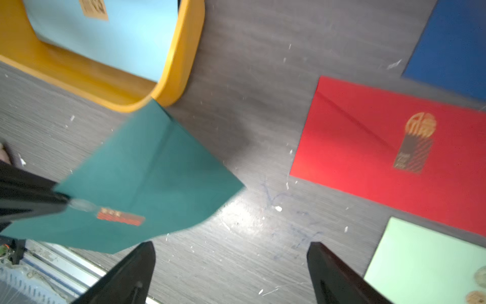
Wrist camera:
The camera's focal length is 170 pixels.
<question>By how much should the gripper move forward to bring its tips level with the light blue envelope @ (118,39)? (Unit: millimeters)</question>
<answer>162 millimetres</answer>
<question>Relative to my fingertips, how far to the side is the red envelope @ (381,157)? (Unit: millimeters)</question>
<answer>Right: 156 millimetres</answer>
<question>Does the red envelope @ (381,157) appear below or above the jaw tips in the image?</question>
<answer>Above</answer>
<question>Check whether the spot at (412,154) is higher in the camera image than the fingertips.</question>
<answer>Yes</answer>
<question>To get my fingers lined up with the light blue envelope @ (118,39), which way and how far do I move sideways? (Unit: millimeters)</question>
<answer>Left: 136 millimetres</answer>
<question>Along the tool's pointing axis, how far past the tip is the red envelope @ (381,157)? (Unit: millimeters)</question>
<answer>102 millimetres</answer>
